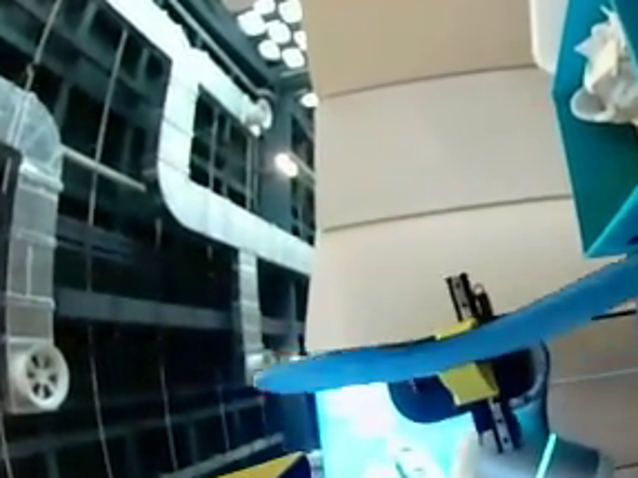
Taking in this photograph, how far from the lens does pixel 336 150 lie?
2550 mm

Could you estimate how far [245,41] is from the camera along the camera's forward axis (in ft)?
18.781

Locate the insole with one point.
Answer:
[505, 321]

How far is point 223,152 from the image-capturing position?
591.8 cm

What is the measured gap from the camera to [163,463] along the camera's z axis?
4.573m

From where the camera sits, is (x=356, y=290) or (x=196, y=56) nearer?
(x=356, y=290)

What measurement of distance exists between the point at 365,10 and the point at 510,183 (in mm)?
1115

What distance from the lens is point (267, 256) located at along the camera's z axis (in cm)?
614.8

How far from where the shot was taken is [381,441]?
1748mm

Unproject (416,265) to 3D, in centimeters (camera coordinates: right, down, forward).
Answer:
(45.0, 12.3, 212.2)

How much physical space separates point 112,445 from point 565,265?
171.24 inches

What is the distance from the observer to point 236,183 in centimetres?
611.7

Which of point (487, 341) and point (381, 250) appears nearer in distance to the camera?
point (487, 341)

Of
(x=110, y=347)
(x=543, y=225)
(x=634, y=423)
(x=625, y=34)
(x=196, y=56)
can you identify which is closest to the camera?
(x=625, y=34)

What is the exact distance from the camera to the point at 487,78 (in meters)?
2.355

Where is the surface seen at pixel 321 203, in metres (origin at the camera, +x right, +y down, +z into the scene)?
(0.008, -0.187, 2.496)

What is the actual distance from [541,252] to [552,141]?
640 mm

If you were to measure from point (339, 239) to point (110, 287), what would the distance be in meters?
3.082
